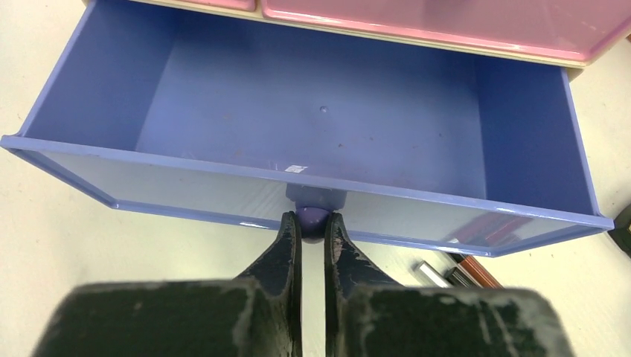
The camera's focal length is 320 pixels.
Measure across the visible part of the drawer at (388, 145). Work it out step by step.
Physical size ~ 23.0 cm
Opposite edges: (41, 92), (589, 176)
Size in the image = sqrt((589 - 41)**2 + (176 - 92)**2) = 554 px
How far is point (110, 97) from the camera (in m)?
0.17
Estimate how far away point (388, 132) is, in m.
0.21
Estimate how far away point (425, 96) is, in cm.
22.4
